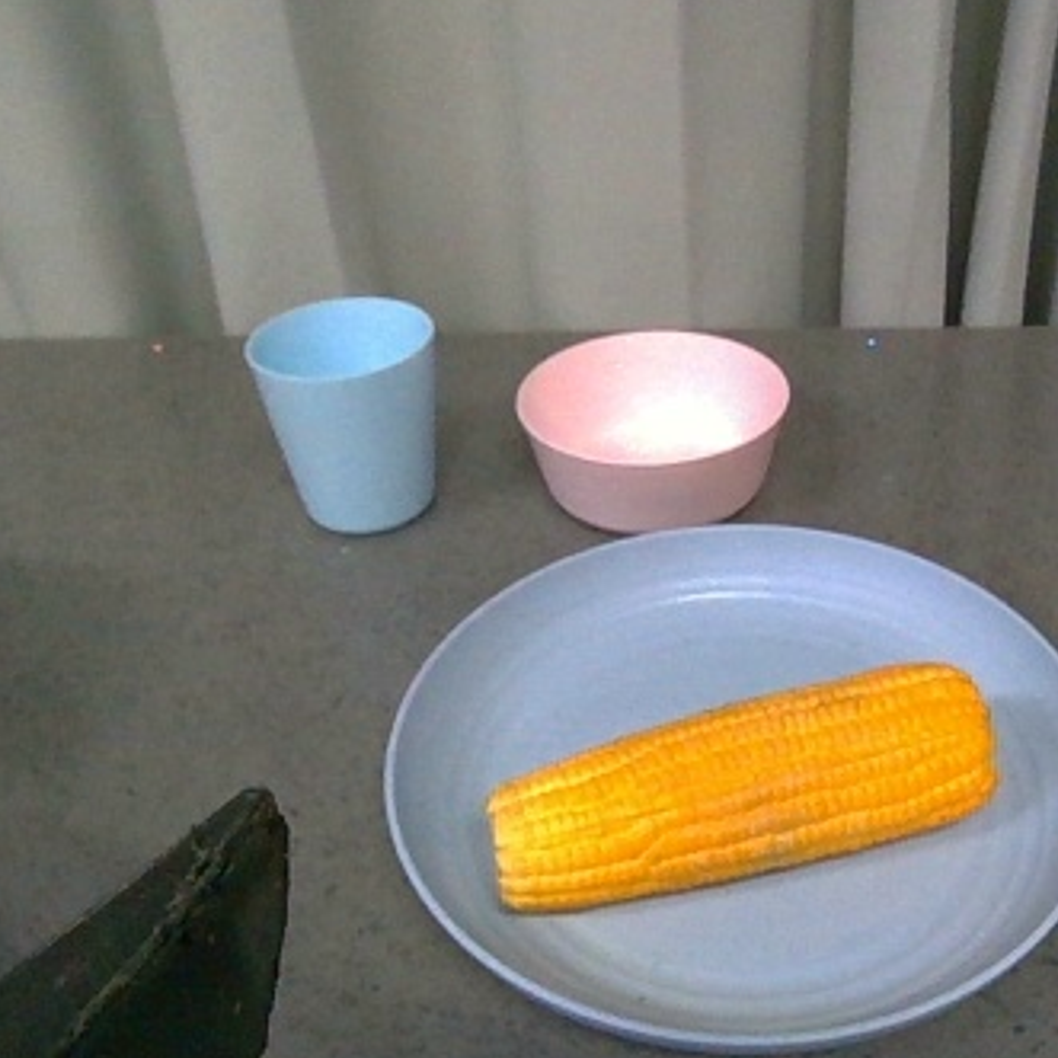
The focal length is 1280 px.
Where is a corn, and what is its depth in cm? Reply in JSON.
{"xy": [842, 765], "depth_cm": 37.0}
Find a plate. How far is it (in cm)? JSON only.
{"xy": [634, 631], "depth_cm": 47.7}
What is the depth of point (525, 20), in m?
0.627
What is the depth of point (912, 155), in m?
0.660
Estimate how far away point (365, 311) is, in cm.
55.0
